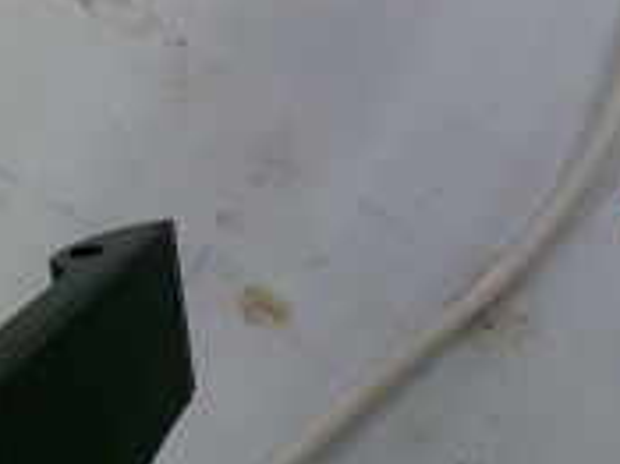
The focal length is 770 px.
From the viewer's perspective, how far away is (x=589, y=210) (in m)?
0.21

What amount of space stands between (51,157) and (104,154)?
0.052 ft

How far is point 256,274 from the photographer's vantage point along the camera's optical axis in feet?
0.76

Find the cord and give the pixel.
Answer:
(540, 235)

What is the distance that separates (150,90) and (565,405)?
15.1 cm

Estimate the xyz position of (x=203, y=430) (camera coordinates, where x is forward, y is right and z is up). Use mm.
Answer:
(236, -30, -59)

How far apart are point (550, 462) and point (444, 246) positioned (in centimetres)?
7.0

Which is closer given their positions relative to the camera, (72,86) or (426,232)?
(426,232)

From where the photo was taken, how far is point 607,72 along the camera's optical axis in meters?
0.21

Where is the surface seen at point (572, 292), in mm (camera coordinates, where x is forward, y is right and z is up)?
(212, 75, -17)

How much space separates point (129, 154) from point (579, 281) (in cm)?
13.6

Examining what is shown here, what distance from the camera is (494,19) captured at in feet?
0.70

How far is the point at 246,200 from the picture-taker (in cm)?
23.1

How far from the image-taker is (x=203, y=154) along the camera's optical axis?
0.23 meters

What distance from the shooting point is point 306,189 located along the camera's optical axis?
0.23 metres

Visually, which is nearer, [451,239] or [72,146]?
[451,239]

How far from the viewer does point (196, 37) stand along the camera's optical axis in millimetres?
234
